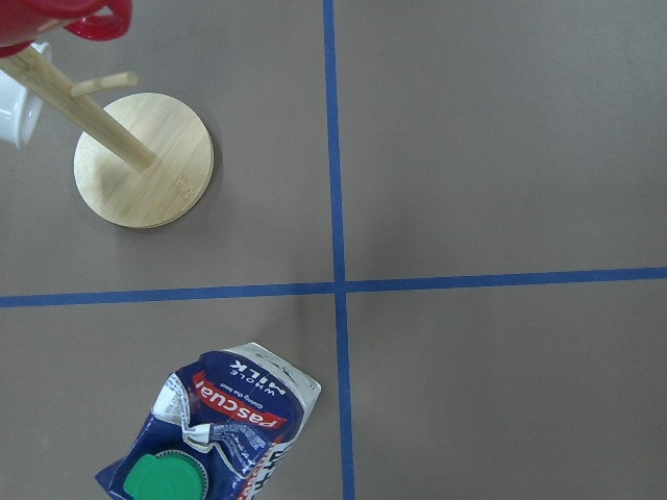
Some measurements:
Can you measure pixel x=507, y=311 to pixel x=290, y=366 (meters)?
Approx. 0.192 meters
Is pixel x=507, y=311 nearer than 0.8 meters to the camera or not? Write 1 for yes and 0 for no.
1
Say the depth of pixel x=197, y=240. Use meters.
Approx. 0.441 meters
What's the straight distance from pixel x=176, y=133 over to pixel x=461, y=255 (meters)?
Approx. 0.280 meters
the depth at pixel x=176, y=133 (meters)?
Approx. 0.443 meters
